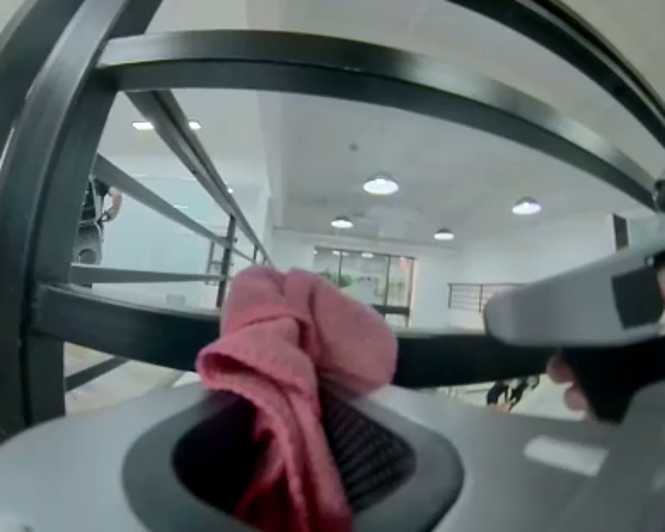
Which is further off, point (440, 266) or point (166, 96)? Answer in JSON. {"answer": "point (440, 266)"}
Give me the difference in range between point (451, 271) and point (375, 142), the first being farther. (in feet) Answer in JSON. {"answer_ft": 15.4}
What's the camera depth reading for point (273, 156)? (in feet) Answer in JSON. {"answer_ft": 9.2}
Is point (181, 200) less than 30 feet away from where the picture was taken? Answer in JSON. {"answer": true}
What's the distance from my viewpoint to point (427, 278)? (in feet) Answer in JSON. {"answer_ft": 27.3}
